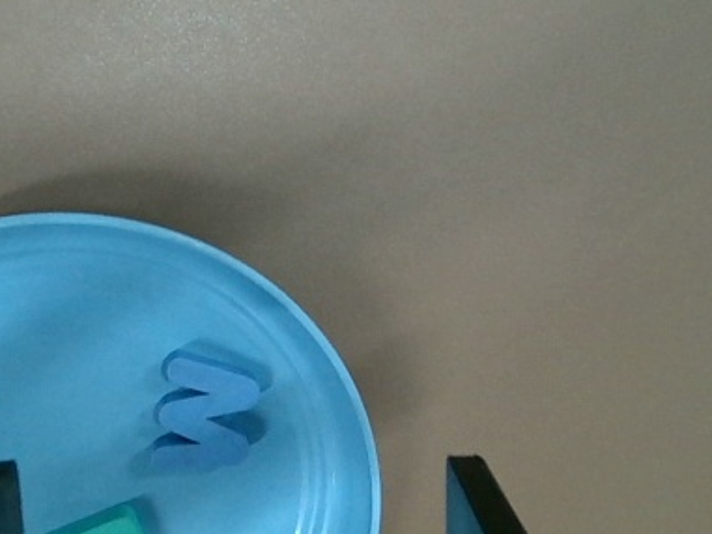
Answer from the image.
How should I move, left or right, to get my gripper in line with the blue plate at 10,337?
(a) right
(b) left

(b)

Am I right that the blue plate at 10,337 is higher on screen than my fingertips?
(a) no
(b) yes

(b)

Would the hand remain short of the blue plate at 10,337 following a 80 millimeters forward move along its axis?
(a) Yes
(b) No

(b)

